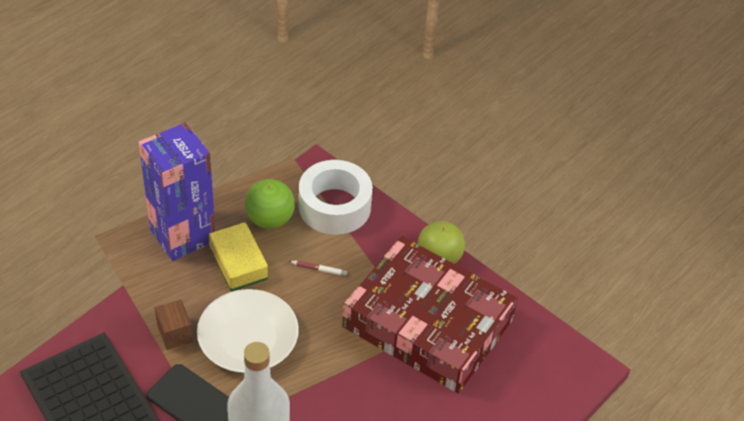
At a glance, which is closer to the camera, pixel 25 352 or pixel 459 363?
pixel 459 363

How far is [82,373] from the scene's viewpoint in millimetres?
1749

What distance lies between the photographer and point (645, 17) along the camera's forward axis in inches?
133.06

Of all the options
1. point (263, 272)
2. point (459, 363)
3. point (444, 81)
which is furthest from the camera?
point (444, 81)

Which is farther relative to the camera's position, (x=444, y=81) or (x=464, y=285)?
(x=444, y=81)

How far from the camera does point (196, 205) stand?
6.058 ft

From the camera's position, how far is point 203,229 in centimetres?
189.5

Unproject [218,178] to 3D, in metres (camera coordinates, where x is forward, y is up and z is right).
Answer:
(2.924, 0.075, -0.359)

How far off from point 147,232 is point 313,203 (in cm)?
26.2

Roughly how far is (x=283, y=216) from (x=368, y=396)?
32.3 cm

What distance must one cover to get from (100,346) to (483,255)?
47.96 inches

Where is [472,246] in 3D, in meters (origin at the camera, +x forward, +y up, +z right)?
(2.828, -0.081, 0.228)

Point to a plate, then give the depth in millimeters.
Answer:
(245, 326), 1829 millimeters

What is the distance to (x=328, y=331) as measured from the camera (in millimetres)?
1835

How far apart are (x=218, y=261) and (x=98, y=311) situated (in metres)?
0.192

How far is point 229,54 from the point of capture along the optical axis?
320.1cm

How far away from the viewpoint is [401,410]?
5.759 ft

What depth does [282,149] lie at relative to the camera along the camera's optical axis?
9.823ft
